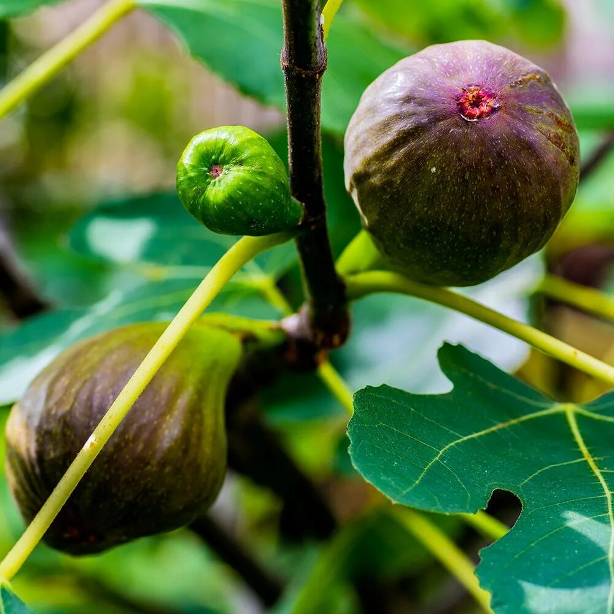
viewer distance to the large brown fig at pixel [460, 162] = 23.1 cm
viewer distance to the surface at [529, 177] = 23.1 cm
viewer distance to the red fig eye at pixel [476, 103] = 23.5 cm
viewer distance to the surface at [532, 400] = 26.6 cm
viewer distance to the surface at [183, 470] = 24.7 cm
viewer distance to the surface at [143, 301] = 31.4 cm
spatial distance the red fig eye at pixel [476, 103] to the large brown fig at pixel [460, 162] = 1.3 cm
